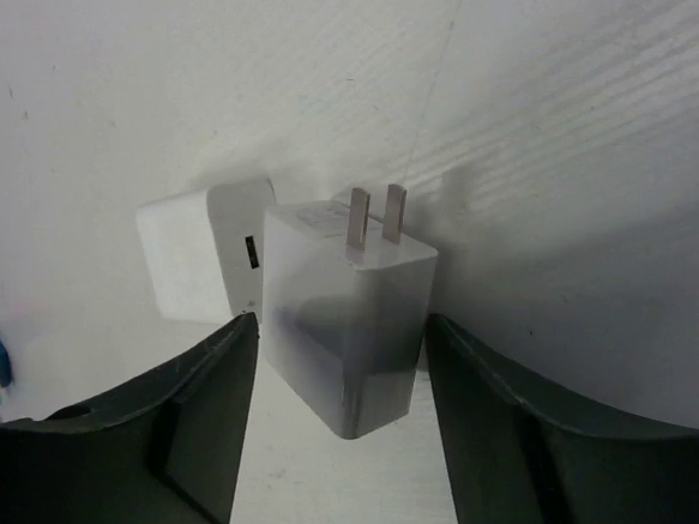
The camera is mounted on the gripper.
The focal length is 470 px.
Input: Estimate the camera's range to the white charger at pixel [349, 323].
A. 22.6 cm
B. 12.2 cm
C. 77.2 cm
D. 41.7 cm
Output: B
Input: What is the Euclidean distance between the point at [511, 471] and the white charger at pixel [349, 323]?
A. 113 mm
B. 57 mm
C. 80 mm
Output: B
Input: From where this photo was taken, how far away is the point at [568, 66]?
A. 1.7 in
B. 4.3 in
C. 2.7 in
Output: B
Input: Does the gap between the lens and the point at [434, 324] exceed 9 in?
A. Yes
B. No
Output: B
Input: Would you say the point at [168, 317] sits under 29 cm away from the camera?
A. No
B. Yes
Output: B
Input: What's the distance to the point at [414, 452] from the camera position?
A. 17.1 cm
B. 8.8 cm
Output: A
